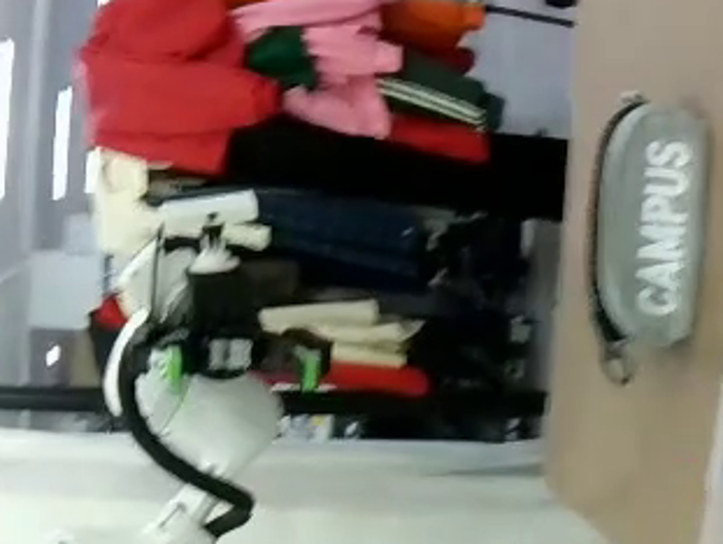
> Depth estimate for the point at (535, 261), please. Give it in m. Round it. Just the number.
3.1
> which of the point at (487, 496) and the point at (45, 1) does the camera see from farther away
point at (45, 1)
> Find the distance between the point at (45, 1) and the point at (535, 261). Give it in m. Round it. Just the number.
3.8
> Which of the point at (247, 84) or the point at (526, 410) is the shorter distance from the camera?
point at (247, 84)
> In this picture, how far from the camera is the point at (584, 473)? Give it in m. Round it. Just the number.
0.9
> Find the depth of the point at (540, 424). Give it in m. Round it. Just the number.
2.8
